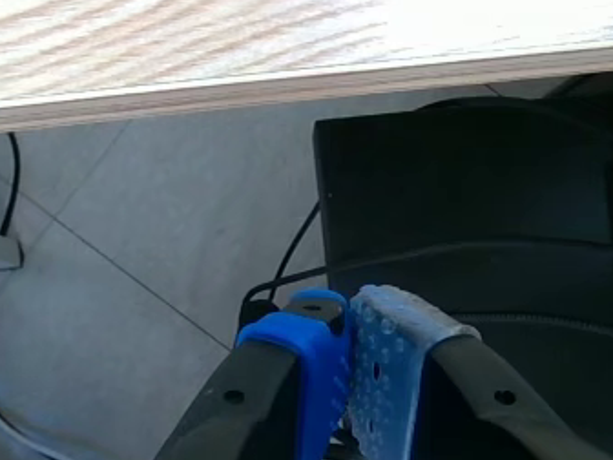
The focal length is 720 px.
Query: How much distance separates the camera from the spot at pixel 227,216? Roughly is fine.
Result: 87 cm or so.
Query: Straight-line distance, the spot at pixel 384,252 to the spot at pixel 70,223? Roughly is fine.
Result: Roughly 59 cm in a straight line.
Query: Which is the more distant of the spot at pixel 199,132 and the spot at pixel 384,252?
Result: The spot at pixel 199,132 is farther.
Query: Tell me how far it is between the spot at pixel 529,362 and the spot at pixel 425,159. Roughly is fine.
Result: Somewhere around 12 cm.
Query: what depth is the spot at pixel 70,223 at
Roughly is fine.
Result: 87 cm, roughly.
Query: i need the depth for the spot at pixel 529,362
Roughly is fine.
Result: I'd estimate 37 cm.
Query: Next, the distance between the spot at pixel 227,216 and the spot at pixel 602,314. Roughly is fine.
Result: Straight line: 56 cm.
